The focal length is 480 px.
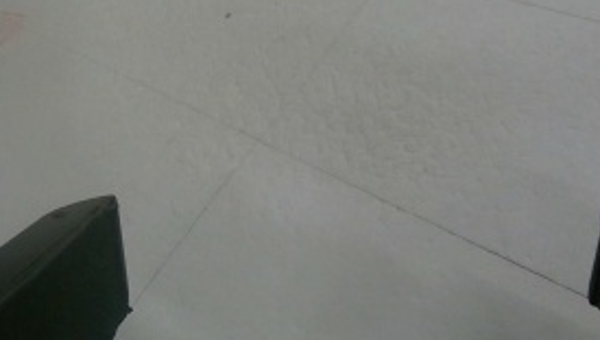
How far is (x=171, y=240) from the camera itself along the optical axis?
6.34 inches

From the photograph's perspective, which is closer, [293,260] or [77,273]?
[77,273]

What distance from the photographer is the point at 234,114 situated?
0.183 metres

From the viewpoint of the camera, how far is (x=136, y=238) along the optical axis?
0.539ft

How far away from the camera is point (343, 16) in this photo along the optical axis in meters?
0.198

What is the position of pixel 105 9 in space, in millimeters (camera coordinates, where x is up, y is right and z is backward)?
(76, -92, -229)

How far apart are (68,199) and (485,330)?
0.490 feet

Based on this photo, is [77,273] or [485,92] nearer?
[77,273]

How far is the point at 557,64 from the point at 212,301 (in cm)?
14.4

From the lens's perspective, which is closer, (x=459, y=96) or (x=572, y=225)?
(x=572, y=225)

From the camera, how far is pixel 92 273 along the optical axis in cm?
7.7

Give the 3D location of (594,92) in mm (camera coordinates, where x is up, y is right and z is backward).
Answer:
(26, 100, -158)

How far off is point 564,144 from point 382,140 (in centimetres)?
5.8

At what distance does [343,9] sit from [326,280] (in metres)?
0.115

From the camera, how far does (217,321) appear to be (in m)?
0.144

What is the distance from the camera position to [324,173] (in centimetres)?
16.3

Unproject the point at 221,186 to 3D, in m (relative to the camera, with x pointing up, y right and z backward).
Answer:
(-0.006, -0.028, -0.168)

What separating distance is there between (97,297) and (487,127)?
0.432 feet

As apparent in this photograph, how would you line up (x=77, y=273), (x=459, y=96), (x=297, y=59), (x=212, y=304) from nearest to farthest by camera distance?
1. (x=77, y=273)
2. (x=212, y=304)
3. (x=459, y=96)
4. (x=297, y=59)

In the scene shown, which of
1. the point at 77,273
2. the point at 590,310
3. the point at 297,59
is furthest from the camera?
the point at 297,59

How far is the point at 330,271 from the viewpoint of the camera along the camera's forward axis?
0.145 meters

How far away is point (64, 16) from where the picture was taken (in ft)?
0.763
